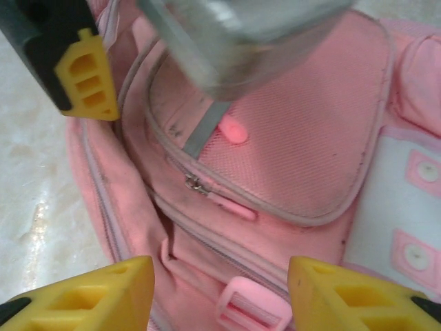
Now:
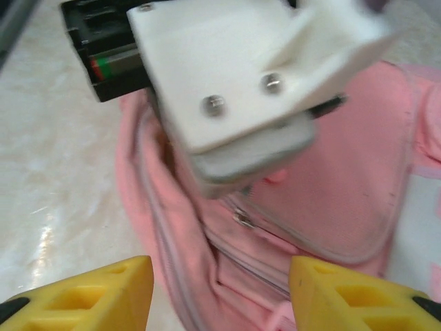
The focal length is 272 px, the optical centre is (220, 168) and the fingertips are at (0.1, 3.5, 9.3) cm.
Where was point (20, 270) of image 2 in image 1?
[11, 244]
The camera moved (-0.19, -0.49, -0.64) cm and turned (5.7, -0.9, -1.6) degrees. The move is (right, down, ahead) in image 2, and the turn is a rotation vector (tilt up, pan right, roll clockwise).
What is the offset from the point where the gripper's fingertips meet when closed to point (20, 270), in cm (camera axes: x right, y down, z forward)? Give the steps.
In image 1: (11, 244)
Lens distortion: small
Corrected for the turn = (11, 244) rotated by (-5.7, 0.9, 1.6) degrees = (9, 267)
Parallax in x = 9 - 20 = -11 px
Pixels from centre = 9 - 220 = -211 px
Depth = (focal length * move right - pixels from centre * move ahead) / parallax = (272 * (-0.19) - (-211) * (-0.64)) / (-11) = (-51.68 - 135.04) / (-11) = -186.72 / (-11) = 17.0 cm
Right of the camera: about -12.7 cm
Down from the camera: about 6.5 cm
Offset = (right, down, depth) - fingertips = (-12.7, 6.5, 17.0) - (0.1, 3.5, 9.3) = (-12.8, 3.0, 7.7) cm
Between the fingers? no
